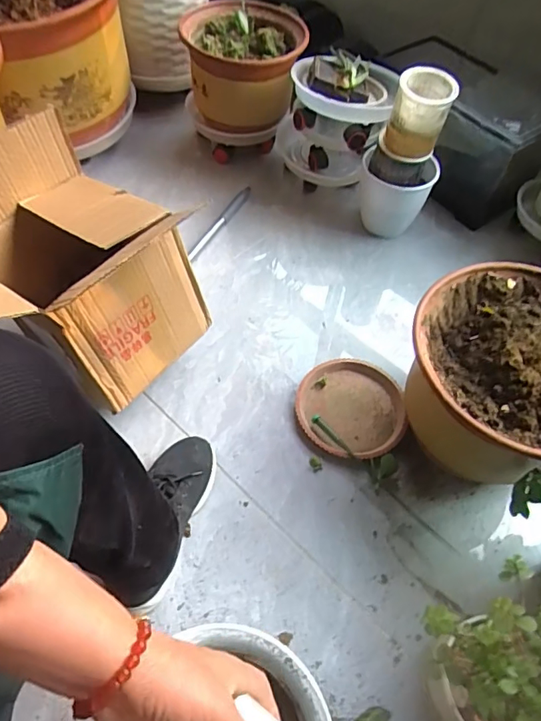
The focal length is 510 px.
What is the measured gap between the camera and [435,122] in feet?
3.048

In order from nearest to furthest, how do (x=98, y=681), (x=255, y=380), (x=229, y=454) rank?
(x=98, y=681), (x=229, y=454), (x=255, y=380)

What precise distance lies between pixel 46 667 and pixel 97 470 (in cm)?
15.8

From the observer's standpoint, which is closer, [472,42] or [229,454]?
[229,454]

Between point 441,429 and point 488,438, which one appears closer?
point 488,438

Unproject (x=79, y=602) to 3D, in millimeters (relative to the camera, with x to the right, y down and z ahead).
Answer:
(-111, 140, 295)

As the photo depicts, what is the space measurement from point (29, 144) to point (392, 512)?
0.767 meters

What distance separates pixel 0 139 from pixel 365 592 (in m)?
0.809

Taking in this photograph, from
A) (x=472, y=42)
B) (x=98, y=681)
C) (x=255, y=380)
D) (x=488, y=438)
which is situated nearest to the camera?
(x=98, y=681)

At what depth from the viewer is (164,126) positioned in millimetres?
1309

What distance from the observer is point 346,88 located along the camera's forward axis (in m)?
0.999

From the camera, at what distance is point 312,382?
2.942 feet

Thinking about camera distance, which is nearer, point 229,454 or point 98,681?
point 98,681

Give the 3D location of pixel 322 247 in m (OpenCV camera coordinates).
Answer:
(0.114, -0.245, 1.101)

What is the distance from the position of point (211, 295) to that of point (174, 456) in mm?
368

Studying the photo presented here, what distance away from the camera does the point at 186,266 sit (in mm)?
769

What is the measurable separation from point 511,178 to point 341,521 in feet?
2.776

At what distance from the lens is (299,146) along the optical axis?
3.965 feet

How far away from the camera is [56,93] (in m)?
0.960

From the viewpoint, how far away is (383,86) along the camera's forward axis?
3.714 feet

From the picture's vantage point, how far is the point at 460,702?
56.3 centimetres

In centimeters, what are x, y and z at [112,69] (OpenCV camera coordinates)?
(-31.6, -58.1, 101.2)

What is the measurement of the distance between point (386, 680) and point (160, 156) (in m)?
1.222
